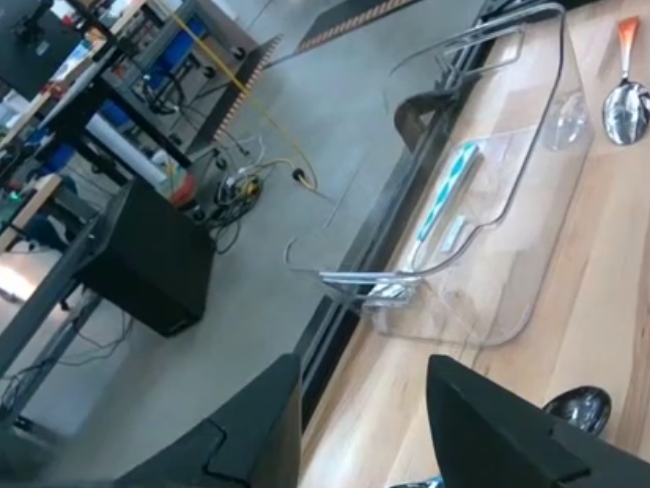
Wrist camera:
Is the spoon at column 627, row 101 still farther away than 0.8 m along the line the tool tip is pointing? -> No
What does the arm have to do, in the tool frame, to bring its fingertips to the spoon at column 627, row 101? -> Right: 0.235 m; up: 0.056 m; forward: 0.335 m
